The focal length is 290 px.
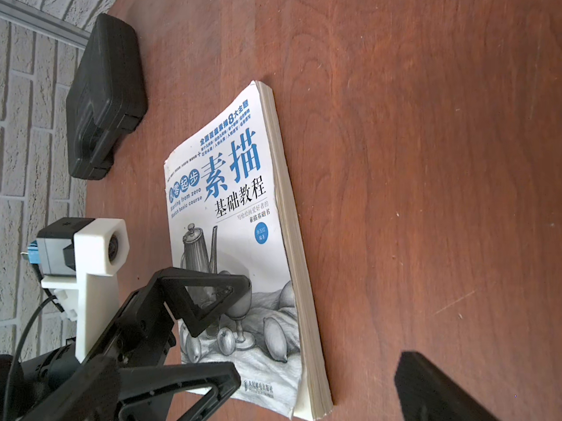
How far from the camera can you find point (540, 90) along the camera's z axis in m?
0.158

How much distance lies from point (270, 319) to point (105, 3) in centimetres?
77.9

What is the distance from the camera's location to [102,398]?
0.083 m

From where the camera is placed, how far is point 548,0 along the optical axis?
157 millimetres

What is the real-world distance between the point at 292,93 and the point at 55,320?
77.8 cm

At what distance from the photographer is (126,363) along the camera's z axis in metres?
0.193

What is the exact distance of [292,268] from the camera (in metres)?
0.241

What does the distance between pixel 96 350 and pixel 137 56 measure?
18.56 inches

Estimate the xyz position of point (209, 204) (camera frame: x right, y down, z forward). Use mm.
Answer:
(-80, -6, 318)

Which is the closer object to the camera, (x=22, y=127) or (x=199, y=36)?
(x=199, y=36)

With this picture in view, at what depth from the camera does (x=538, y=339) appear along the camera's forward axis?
0.511 ft

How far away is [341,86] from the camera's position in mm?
232

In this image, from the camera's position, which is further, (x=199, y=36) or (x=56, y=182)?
(x=56, y=182)

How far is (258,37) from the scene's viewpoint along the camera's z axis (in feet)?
0.971

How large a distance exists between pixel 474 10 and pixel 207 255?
28.3cm

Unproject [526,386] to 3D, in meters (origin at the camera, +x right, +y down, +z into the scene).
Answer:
(0.122, 0.082, 0.158)

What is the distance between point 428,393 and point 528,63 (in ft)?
0.540

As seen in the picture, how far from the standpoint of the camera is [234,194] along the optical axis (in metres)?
0.292

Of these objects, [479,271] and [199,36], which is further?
[199,36]

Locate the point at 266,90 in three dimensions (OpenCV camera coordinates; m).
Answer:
(-0.016, -0.107, 0.277)

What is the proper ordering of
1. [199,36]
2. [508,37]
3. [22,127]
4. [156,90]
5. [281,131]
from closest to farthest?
[508,37] → [281,131] → [199,36] → [156,90] → [22,127]

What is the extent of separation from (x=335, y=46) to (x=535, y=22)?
12.1 centimetres

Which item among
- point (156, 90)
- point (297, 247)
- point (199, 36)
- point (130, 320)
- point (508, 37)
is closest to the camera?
point (508, 37)
